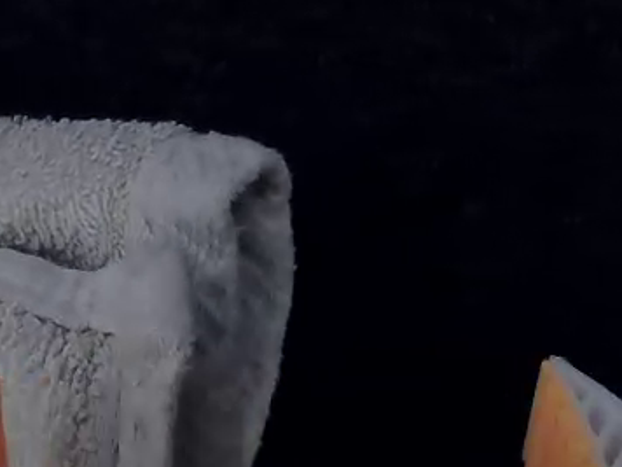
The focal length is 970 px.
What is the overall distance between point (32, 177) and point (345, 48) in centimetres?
5.6

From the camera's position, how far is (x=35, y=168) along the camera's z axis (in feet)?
0.501

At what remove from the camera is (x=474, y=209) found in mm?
149

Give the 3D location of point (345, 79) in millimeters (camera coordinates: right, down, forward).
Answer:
(6, -25, 159)

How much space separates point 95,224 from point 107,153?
0.041 feet

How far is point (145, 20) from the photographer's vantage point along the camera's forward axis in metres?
0.173

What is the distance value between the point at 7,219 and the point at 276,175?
48 mm

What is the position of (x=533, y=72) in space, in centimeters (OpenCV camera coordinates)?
(3.6, -2.6, 14.9)

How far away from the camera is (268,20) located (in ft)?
0.541

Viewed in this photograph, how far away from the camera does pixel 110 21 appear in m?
0.175

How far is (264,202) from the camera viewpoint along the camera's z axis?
0.136 m

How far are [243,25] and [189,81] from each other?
14 millimetres

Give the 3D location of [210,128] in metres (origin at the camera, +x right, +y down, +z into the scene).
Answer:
(-0.017, -0.018, 0.166)

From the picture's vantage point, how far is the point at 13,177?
154 mm

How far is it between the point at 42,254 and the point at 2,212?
1.3 centimetres

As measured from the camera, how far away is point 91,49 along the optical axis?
176 millimetres

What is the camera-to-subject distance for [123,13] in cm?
17.4
